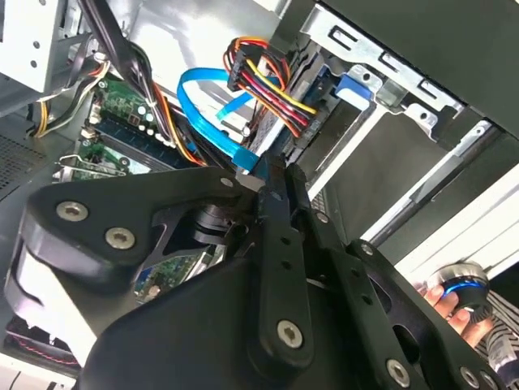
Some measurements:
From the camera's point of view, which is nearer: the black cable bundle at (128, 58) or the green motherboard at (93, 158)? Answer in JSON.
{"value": "black cable bundle"}
